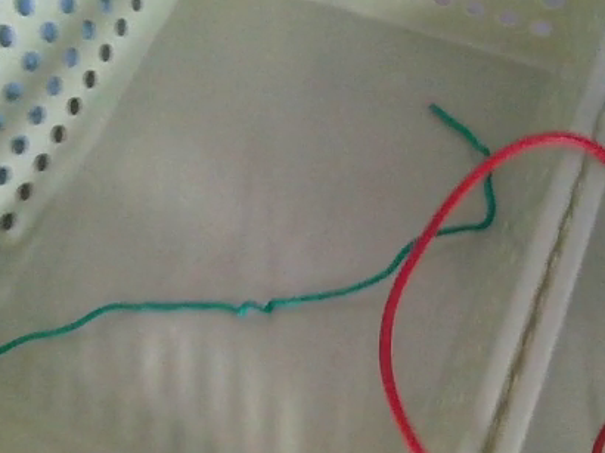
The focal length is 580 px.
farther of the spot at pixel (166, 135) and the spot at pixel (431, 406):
the spot at pixel (166, 135)
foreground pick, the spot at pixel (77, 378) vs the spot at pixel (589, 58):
the spot at pixel (589, 58)
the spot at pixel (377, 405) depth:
22.2 centimeters
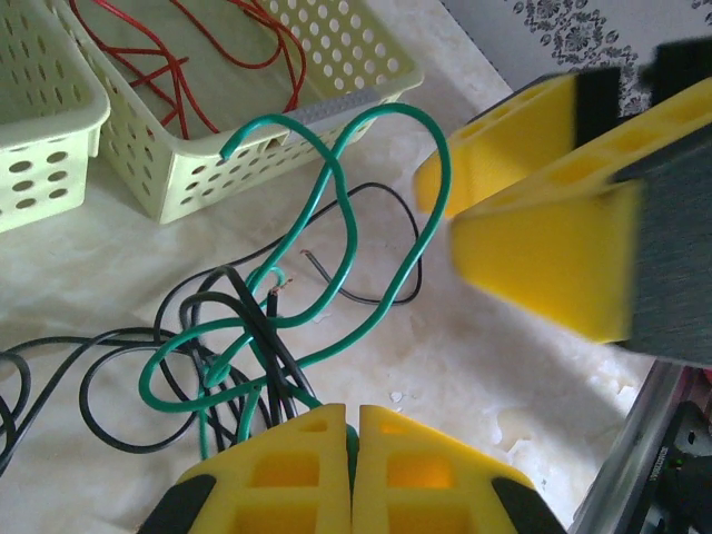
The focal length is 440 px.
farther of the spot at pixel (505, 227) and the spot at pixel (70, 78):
the spot at pixel (70, 78)
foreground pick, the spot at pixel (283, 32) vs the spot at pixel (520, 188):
the spot at pixel (520, 188)
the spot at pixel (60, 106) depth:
21.1 centimeters
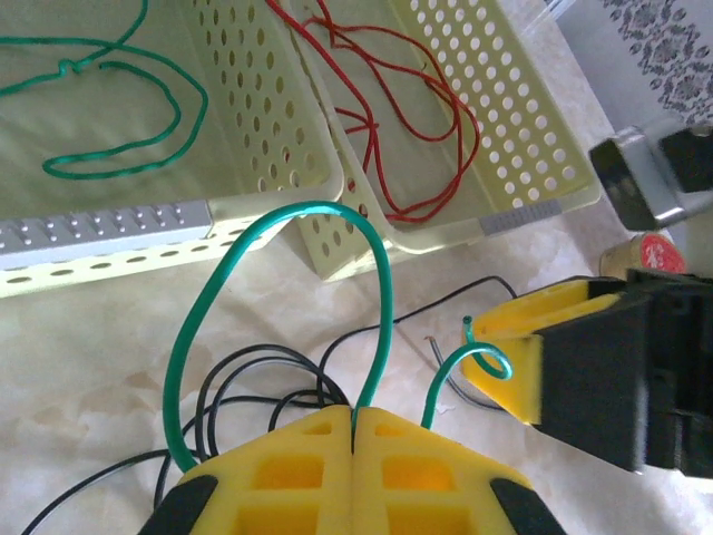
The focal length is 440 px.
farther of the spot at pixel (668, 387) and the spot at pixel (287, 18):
the spot at pixel (287, 18)
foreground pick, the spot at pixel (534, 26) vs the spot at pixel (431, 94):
the spot at pixel (431, 94)
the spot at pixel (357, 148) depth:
32.1 centimeters
